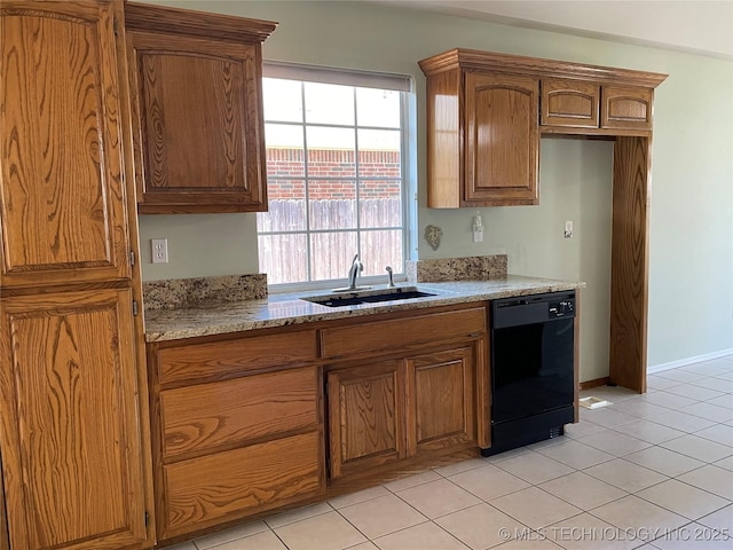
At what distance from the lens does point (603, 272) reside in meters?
4.41

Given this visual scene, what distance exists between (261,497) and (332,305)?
1.03 metres

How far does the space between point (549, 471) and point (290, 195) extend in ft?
6.45

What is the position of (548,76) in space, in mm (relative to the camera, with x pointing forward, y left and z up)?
(3449, -1035, 1133)

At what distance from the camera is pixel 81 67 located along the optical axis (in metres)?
2.04

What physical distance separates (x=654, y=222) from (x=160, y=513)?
12.9 feet

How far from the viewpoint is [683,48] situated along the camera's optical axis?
443cm

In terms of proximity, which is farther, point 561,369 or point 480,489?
point 561,369

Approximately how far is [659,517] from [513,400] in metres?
0.88

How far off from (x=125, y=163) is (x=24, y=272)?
0.50 m

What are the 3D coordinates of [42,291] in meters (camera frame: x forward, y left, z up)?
(2.05, 1.10, -0.06)

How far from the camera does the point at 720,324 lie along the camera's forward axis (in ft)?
16.8

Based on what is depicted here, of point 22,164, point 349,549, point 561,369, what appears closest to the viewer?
point 22,164

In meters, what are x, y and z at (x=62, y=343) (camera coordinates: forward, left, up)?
(2.10, 1.05, -0.24)

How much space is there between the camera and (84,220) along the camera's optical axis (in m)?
2.09

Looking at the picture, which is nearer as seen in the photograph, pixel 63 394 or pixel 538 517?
pixel 63 394

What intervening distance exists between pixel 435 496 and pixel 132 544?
1.30m

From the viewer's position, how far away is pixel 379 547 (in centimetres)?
238

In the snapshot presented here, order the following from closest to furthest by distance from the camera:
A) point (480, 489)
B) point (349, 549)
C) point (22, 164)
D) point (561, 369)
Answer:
point (22, 164) → point (349, 549) → point (480, 489) → point (561, 369)

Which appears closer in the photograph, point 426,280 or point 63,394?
point 63,394

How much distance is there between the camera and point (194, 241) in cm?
292

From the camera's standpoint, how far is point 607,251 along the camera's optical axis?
4410 mm

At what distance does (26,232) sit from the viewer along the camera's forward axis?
6.59ft
